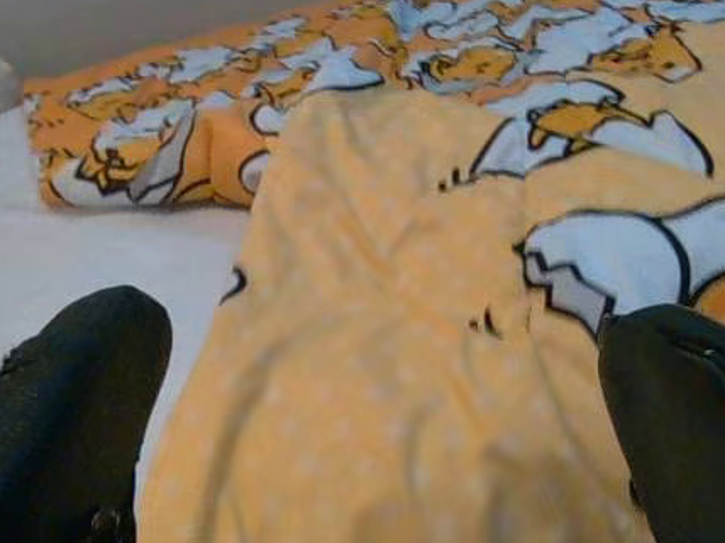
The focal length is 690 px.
Tell which is farther away: the point at x=614, y=195 or the point at x=26, y=386. Answer: the point at x=614, y=195
Tell which is farther away: the point at x=105, y=264 or the point at x=273, y=488. Answer: the point at x=105, y=264
Tell which is farther away: the point at x=49, y=110 or the point at x=712, y=340. Answer: the point at x=49, y=110
